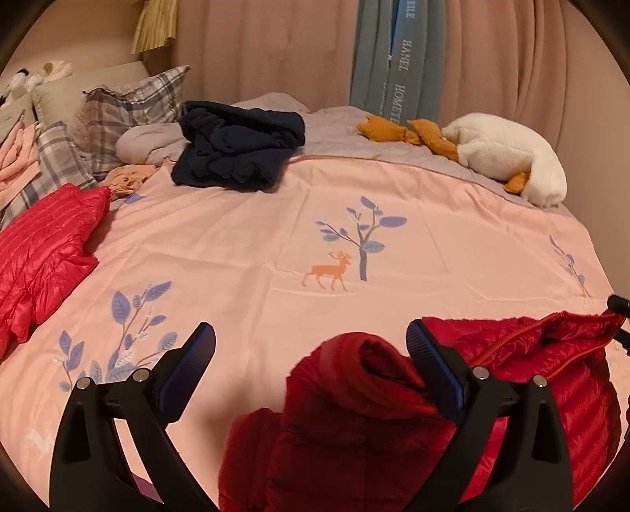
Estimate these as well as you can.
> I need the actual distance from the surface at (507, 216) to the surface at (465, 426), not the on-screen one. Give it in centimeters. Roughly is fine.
It's about 62 cm.
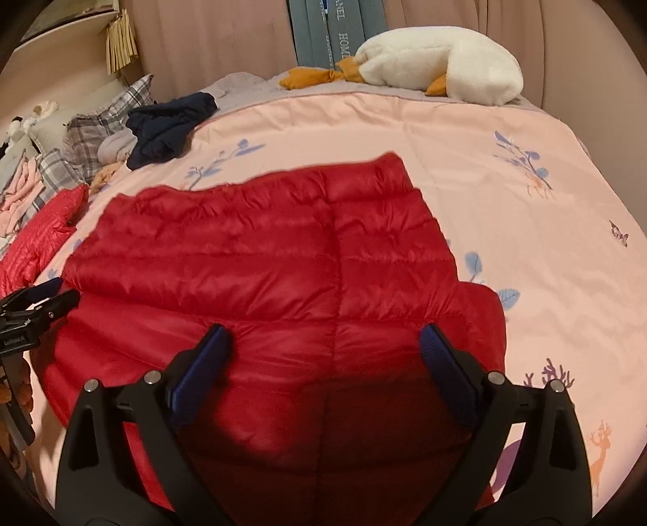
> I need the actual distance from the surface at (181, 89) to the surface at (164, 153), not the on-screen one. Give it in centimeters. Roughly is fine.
It's about 102 cm.
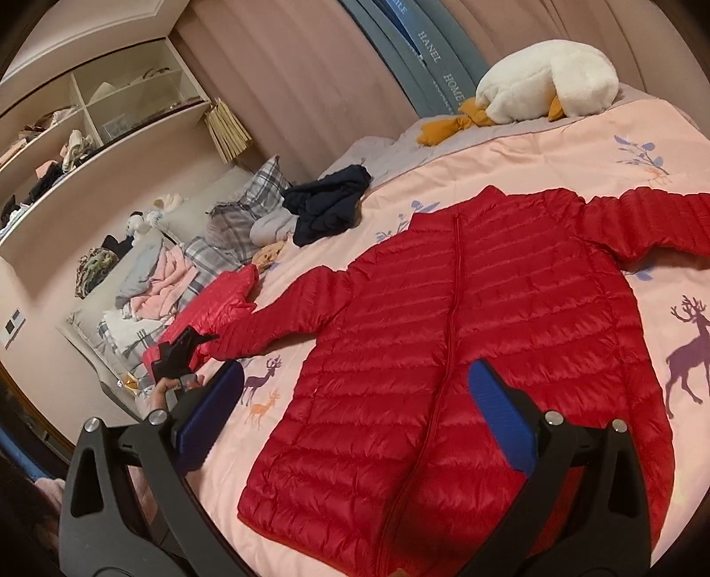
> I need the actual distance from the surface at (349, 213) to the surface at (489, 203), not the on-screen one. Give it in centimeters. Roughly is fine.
It's about 44 cm.
